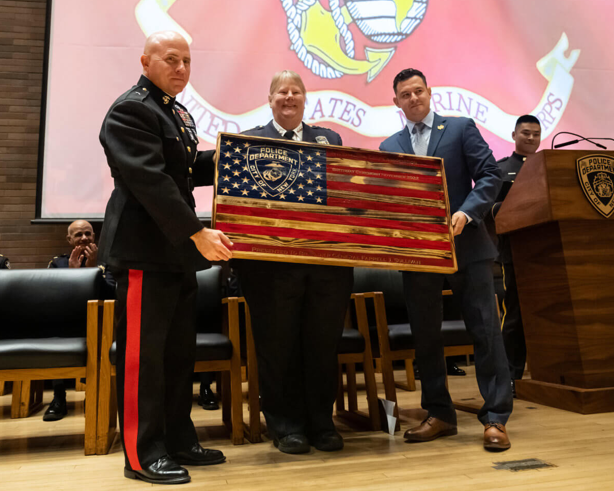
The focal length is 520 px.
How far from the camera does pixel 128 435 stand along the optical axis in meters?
1.78

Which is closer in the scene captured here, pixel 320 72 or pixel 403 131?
pixel 403 131

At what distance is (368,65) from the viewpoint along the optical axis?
14.9ft

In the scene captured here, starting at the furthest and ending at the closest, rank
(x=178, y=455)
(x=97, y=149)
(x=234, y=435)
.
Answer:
(x=97, y=149), (x=234, y=435), (x=178, y=455)

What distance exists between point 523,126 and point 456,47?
4.07ft

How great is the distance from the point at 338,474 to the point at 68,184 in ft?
11.1

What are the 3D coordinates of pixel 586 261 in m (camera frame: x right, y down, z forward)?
(1.48, 0.08, 2.73)

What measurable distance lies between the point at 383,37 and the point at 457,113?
944 millimetres

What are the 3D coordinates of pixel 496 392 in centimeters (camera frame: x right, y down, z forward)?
(80, 62, 219)

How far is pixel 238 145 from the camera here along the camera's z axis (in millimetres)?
2006

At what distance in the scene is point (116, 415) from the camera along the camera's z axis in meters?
2.72

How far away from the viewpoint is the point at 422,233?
214cm

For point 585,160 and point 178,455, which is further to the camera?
point 585,160

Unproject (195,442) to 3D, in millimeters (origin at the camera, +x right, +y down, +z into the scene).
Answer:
(-436, 771, 2017)

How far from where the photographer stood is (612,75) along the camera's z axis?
4.95 m

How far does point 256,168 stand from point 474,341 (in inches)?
47.1

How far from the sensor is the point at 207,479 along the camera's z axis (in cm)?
178

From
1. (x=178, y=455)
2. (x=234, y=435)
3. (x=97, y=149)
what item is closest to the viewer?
(x=178, y=455)

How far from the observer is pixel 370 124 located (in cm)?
453

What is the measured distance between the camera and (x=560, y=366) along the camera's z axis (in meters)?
2.83

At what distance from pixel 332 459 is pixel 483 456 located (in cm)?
58

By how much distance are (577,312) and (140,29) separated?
386 cm

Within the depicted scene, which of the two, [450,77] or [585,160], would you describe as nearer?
[585,160]
